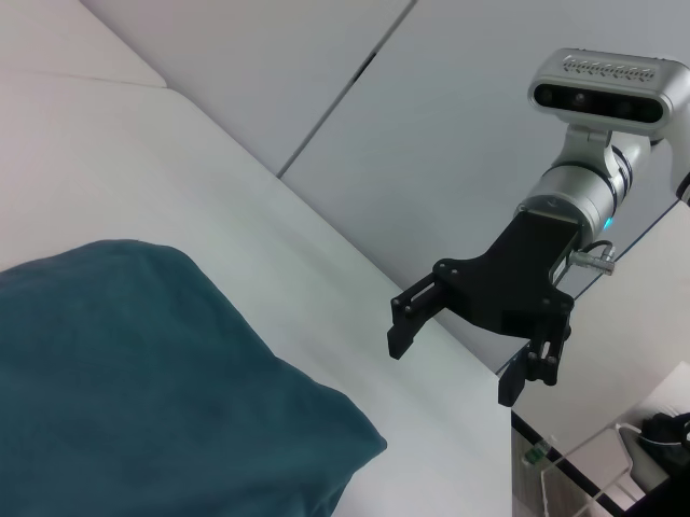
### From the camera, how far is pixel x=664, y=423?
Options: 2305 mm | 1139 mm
2305 mm

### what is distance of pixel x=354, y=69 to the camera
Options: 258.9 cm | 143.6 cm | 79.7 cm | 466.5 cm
79.7 cm

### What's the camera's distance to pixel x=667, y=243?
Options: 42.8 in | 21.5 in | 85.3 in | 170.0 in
85.3 in

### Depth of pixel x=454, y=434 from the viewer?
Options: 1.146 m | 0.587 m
0.587 m

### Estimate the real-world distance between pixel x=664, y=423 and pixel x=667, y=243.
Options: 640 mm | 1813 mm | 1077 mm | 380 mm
640 mm

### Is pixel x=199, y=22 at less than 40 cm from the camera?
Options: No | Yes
No

